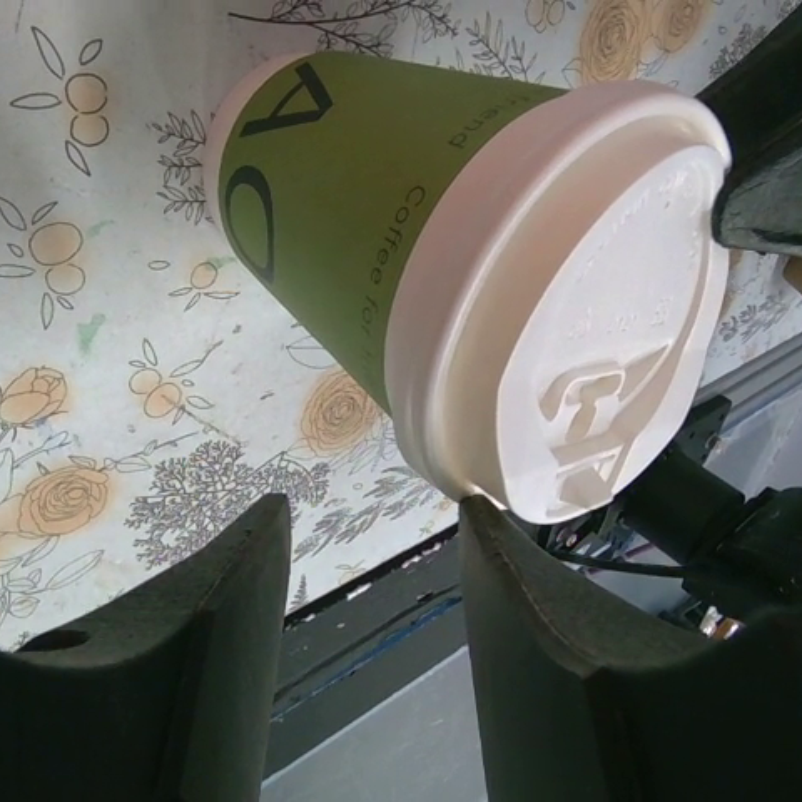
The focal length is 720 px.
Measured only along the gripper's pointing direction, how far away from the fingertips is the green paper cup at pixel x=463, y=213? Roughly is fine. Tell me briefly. Something like 2 centimetres.
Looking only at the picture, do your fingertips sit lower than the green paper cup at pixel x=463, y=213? Yes.
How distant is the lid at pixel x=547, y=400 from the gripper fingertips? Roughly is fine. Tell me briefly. About 4 centimetres.
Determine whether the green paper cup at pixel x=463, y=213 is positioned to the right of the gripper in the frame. Yes
